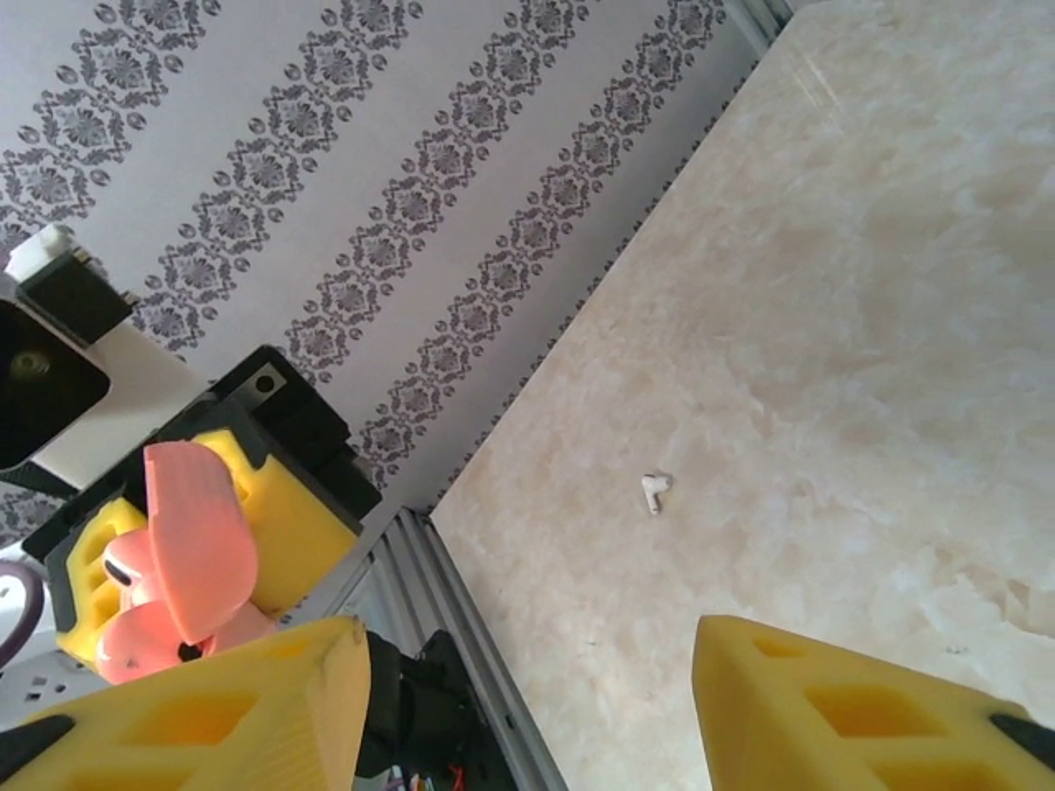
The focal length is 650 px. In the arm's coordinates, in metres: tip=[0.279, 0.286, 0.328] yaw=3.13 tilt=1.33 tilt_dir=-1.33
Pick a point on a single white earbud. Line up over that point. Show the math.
Single white earbud: at (656, 490)
Spot straight below the gripper: below the image
Offset right in the image ≈ -0.159 m
Offset up in the image ≈ 0.269 m
Image right, in the arm's axes = (cos(yaw), sin(yaw)) = (cos(3.13), sin(3.13)) = (-1.000, 0.012)
Image up, in the arm's axes = (-sin(yaw), cos(yaw)) = (-0.012, -1.000)
Move = offset right × image right + offset up × image up = -0.159 × (-1.000, 0.012) + 0.269 × (-0.012, -1.000) = (0.156, -0.271) m
Goal = tip + move = (0.279, 0.286) + (0.156, -0.271) = (0.435, 0.015) m
Distance to move = √(0.156² + (-0.271)²) = 0.313 m
Already lined up (within 0.02 m)? 0.313 ≥ 0.02, so no
